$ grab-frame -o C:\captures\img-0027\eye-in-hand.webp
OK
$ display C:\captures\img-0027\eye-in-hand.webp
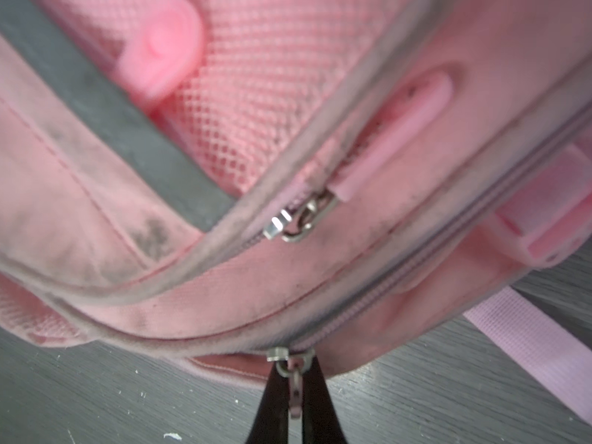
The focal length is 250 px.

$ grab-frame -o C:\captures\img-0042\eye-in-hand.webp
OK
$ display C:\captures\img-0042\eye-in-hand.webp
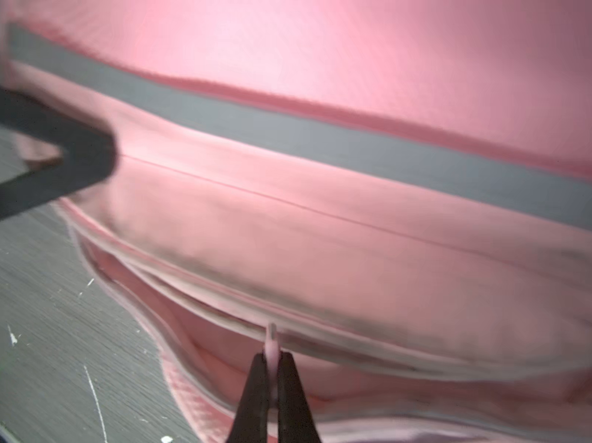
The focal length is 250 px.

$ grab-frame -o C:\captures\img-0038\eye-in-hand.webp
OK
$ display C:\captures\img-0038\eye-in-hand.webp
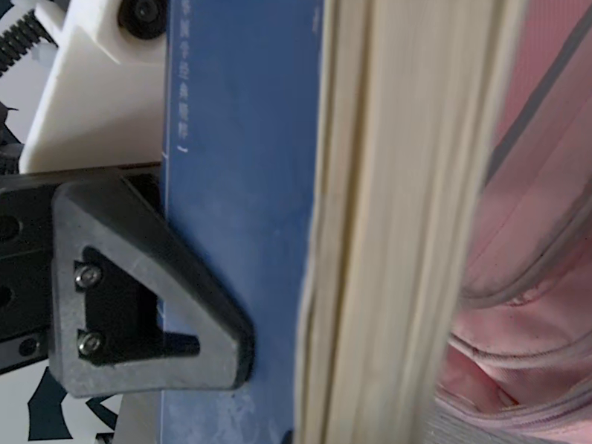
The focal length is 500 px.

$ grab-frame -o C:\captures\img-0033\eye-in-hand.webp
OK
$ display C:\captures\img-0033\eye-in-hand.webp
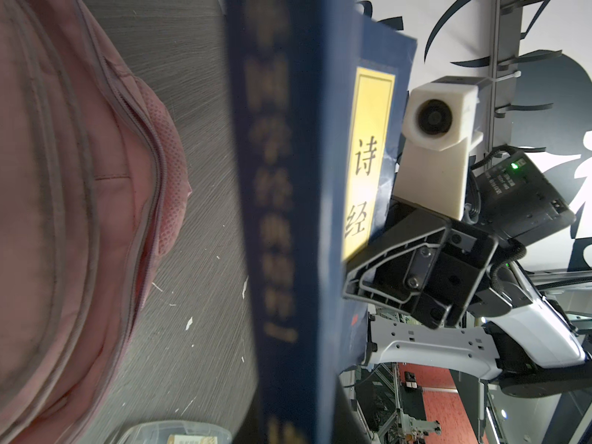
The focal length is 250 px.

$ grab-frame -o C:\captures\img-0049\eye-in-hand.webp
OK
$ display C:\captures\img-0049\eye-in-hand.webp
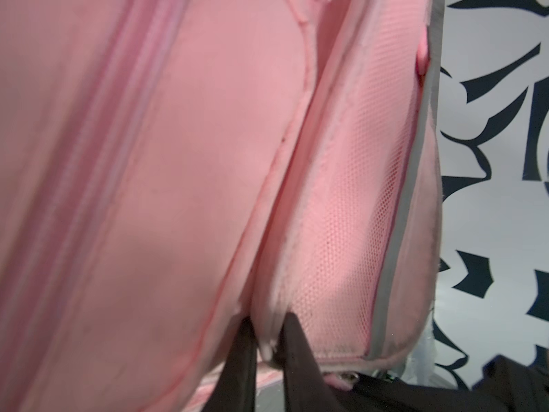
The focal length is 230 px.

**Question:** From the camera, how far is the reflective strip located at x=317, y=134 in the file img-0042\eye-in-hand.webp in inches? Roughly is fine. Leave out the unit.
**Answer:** 3

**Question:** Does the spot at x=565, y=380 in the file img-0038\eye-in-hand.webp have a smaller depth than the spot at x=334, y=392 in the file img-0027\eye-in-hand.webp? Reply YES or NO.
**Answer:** NO

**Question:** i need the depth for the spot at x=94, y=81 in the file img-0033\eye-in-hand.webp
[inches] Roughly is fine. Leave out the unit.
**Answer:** 6

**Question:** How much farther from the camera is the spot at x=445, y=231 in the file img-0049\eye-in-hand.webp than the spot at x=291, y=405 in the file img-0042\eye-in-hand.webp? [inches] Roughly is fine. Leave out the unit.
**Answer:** 20

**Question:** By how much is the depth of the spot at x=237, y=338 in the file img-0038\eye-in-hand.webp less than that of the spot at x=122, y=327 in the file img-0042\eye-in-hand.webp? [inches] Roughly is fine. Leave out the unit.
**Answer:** 3

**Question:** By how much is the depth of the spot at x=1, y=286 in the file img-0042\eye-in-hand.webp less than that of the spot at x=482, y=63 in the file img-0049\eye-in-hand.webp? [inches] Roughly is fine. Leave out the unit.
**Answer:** 9

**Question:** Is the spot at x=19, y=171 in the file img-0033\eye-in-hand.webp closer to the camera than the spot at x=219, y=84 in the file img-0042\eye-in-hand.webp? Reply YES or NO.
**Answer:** NO

